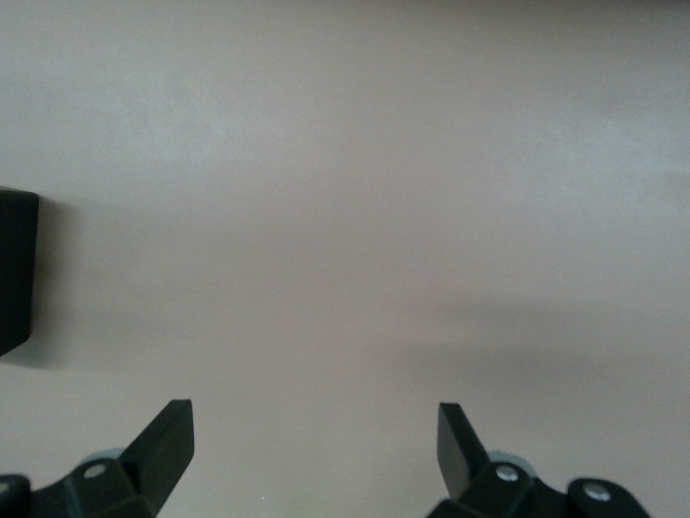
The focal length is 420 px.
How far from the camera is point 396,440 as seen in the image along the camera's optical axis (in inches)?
24.70

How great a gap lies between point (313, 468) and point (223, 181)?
1.466ft

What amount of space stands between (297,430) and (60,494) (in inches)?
21.87

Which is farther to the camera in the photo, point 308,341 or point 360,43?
point 308,341

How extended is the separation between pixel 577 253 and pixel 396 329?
277mm

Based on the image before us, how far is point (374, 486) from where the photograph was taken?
639mm

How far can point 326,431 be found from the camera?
626 millimetres

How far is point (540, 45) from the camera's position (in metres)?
0.543

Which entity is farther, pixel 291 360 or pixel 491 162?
pixel 291 360

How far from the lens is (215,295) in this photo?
1.954 ft

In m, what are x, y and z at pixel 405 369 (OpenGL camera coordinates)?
(0.085, -0.159, -0.610)

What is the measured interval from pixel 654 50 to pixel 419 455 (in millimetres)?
650

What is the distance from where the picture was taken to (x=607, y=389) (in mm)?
614

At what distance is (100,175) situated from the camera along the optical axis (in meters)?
0.571

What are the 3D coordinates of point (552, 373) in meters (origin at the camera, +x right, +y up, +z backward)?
(0.302, -0.167, -0.611)

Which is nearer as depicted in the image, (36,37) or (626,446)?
(36,37)

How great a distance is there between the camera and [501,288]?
59.2cm

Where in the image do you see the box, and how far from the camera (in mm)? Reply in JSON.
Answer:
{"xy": [14, 270], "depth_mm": 548}
